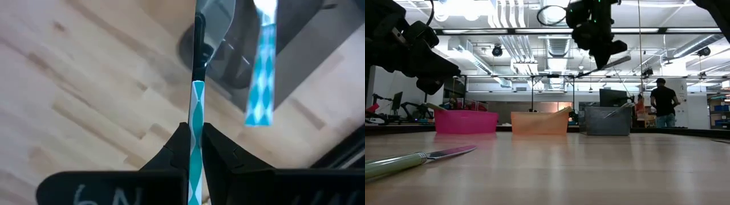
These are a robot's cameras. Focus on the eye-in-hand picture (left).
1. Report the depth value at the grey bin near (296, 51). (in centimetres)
about 27.3 cm
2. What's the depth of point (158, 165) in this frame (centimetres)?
about 6.0 cm
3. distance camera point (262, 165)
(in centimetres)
about 6.2 cm
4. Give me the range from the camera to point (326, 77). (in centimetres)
about 28.7 cm
